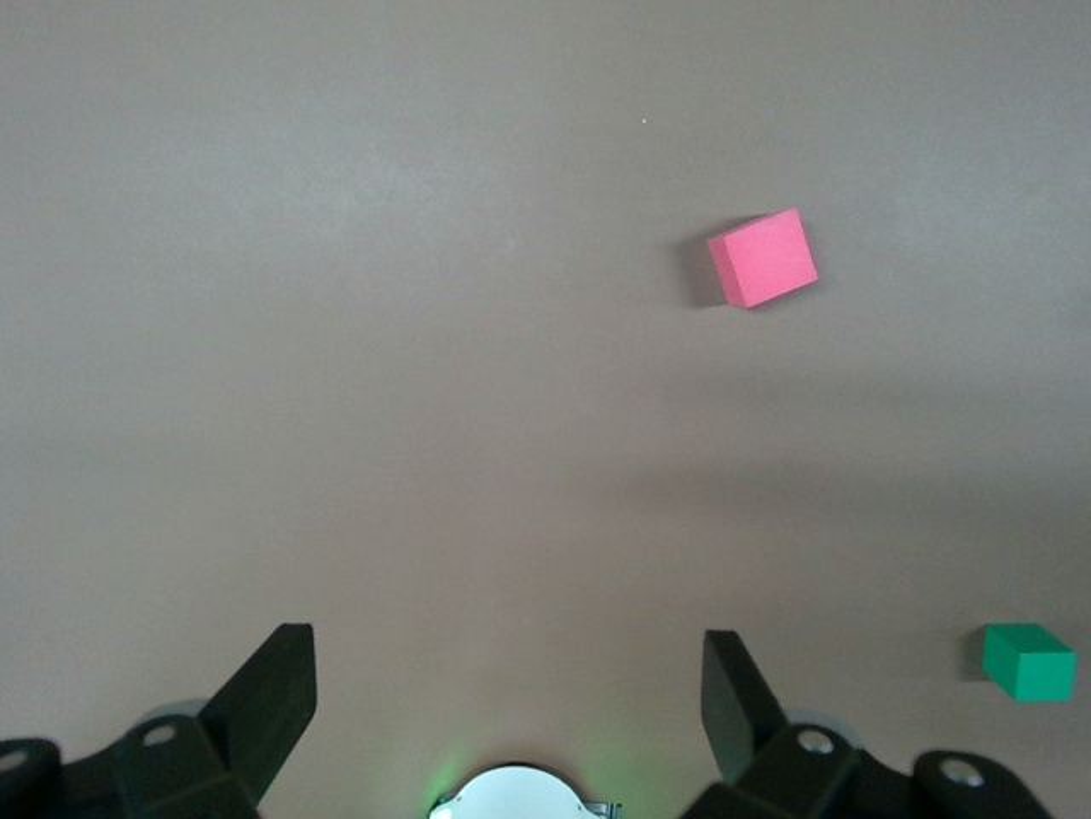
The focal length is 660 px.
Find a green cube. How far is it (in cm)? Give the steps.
Position in the image: (1025, 657)
Edge pixels: (1028, 623), (1028, 700)
Span in pixels = 700 - 623 = 77 px
True span: about 7.1 cm
Distance from the camera = focal length * true span / span in pixels = 660 * 7.1 / 77 = 60.9 cm
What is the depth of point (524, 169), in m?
0.563
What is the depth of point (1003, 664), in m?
0.620
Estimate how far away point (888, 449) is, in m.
0.607
